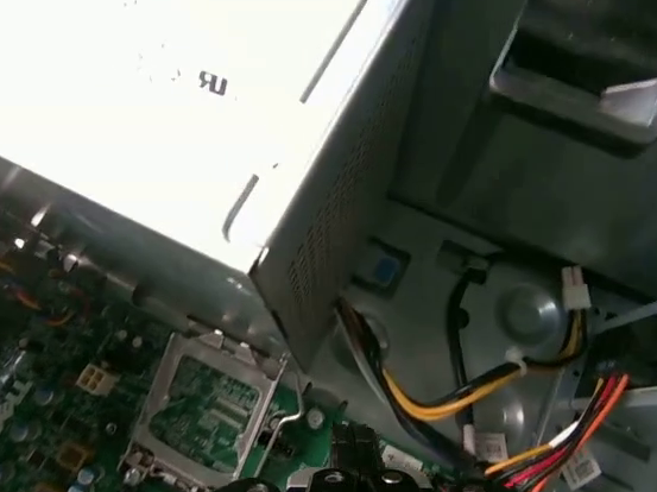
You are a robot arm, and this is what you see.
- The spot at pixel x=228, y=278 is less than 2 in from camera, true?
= no
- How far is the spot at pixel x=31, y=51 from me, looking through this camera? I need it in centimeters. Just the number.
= 8.8
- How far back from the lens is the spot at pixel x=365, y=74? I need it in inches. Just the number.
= 3.3
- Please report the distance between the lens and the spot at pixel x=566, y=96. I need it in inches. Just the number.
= 3.5
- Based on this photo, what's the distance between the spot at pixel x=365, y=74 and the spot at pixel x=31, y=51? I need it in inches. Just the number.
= 2.5
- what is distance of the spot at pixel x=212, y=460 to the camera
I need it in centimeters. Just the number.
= 19.2
